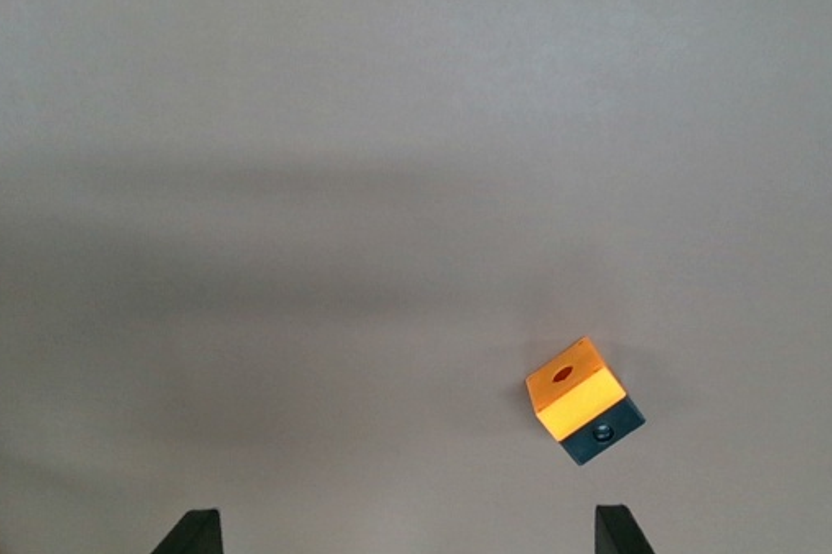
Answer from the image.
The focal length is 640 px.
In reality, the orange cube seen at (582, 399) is 7 centimeters wide.
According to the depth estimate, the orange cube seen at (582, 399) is 53 centimeters from the camera.
